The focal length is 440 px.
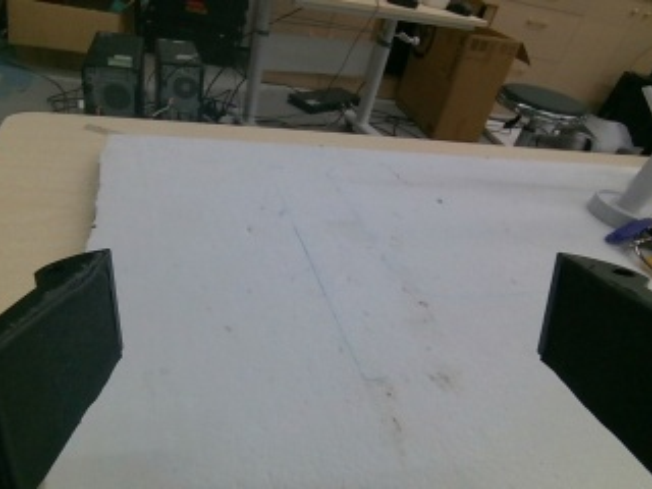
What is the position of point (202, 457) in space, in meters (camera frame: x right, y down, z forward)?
(-0.049, 0.085, 0.173)

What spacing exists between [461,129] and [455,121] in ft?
0.207

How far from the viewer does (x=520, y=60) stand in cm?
249.7

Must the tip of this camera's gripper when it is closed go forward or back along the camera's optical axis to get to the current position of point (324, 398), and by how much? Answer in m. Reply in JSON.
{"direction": "forward", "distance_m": 0.095}

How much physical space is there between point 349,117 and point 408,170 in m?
1.930

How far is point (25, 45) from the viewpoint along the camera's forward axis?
2.077 m

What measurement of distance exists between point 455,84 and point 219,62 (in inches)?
46.17

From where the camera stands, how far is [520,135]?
1.926m

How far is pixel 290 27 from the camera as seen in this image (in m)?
2.184

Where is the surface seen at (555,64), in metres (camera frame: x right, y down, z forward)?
(1.335, -1.058, 2.711)

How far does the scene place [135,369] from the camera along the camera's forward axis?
19.5cm

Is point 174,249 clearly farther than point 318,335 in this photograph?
Yes

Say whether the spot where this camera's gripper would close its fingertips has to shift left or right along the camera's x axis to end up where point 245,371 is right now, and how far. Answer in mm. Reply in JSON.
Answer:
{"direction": "left", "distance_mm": 38}

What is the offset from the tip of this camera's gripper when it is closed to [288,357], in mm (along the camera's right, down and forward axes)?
(-18, 50, 109)

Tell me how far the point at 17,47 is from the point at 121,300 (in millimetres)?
2609

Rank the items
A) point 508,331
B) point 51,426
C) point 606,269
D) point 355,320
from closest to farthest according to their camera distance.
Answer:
1. point 51,426
2. point 606,269
3. point 355,320
4. point 508,331

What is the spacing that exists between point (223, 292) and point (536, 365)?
18.3cm

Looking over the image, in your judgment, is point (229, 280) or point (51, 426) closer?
point (51, 426)

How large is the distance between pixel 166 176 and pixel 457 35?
2.232m

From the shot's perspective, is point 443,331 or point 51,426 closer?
point 51,426

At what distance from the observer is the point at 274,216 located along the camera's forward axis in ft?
1.041

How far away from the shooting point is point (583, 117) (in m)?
1.559

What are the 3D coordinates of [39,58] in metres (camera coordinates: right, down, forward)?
(-1.433, -0.936, 2.079)

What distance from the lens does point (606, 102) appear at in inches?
112.74

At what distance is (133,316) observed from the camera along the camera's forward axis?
218 mm

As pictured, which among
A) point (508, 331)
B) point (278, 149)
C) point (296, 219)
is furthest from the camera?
point (278, 149)

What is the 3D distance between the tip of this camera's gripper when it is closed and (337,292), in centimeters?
15.8
